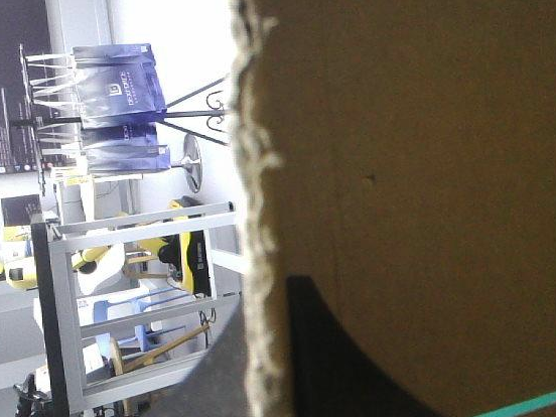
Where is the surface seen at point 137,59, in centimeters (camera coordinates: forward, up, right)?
(212.0, 64.1, -60.4)

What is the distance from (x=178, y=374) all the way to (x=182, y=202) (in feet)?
5.091

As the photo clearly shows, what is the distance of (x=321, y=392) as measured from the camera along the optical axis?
0.237 ft

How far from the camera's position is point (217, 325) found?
9.575ft

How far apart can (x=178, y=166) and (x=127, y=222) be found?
934mm

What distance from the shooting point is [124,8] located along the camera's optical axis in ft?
13.332

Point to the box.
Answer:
(421, 167)

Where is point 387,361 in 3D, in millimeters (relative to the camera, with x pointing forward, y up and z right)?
(149, -45, 32)

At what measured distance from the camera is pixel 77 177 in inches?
99.96

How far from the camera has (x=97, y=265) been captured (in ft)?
9.864

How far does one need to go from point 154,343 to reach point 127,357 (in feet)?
1.309

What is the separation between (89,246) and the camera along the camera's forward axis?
1.671 metres

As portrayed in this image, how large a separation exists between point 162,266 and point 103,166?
5.309 feet

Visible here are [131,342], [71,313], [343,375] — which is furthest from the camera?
[131,342]

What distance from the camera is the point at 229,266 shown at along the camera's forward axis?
7.777 ft

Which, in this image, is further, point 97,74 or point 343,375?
point 97,74

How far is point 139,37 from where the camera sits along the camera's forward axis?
3805 mm

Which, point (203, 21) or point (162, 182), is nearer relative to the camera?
point (203, 21)
